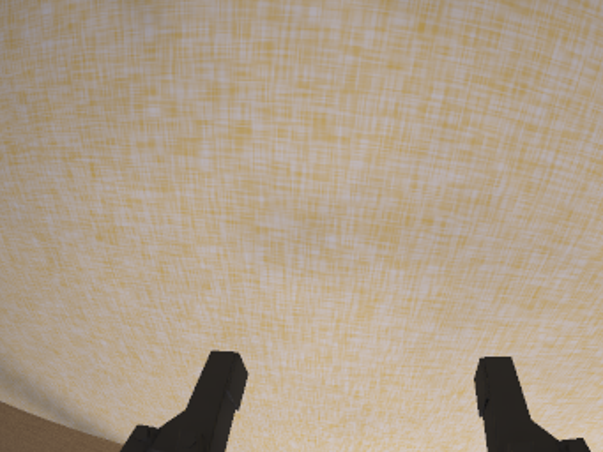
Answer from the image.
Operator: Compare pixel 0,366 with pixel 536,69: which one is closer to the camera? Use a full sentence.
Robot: When pixel 0,366 and pixel 536,69 are compared by distance to the camera, the closer is pixel 536,69.
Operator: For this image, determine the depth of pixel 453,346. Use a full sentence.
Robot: In this image, the depth of pixel 453,346 is roughly 208 mm.
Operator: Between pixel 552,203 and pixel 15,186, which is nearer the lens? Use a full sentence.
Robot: Of pixel 552,203 and pixel 15,186, the one nearer the lens is pixel 552,203.
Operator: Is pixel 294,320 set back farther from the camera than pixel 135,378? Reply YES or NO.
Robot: NO
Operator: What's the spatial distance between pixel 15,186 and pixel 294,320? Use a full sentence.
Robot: Measured in 3D, the distance from pixel 15,186 to pixel 294,320 is 180 mm.
